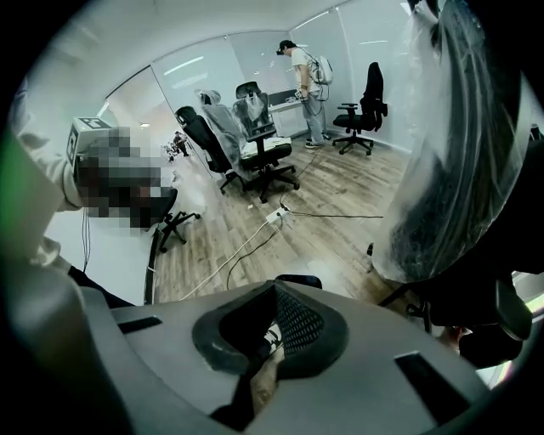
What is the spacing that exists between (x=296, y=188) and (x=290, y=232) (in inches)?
22.49

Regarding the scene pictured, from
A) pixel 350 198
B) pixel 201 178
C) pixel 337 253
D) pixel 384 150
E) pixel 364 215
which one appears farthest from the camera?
pixel 201 178

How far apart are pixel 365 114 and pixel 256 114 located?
1.433 m

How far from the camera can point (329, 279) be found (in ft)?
2.393

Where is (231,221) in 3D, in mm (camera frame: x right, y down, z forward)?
(-464, 15, 1353)

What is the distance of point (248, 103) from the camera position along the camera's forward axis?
4.391 feet

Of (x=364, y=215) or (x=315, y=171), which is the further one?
(x=315, y=171)

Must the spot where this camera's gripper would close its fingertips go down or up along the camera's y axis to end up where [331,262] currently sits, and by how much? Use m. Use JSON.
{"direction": "down", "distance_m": 0.234}

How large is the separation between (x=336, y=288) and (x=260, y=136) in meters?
1.190

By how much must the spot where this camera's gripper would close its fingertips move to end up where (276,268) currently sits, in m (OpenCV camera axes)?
(0.023, 0.296, 0.775)

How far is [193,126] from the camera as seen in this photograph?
1063 millimetres

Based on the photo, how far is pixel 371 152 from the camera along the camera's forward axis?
151.1cm

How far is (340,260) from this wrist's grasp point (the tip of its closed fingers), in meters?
0.840

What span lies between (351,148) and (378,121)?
59.2 cm

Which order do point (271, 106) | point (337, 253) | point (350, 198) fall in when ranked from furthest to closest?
point (271, 106) > point (350, 198) > point (337, 253)

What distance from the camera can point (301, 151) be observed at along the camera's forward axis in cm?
203.4

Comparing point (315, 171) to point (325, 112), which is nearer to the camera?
point (315, 171)

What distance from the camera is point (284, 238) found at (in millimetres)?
1026

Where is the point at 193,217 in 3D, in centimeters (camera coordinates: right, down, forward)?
(-114.4, -2.8, 164.3)

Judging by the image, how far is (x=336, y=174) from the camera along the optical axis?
1.378 meters

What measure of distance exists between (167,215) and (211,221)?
57.3cm

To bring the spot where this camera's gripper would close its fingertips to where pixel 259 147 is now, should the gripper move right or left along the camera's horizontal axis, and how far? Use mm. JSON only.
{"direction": "left", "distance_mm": 118}

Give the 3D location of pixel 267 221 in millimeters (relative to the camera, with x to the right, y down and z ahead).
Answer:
(-67, 14, 1203)

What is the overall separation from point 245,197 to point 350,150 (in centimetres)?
172.3

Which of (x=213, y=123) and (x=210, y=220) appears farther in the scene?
(x=210, y=220)

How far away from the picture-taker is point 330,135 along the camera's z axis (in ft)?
7.310

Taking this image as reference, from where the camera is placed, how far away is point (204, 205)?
5.799 ft
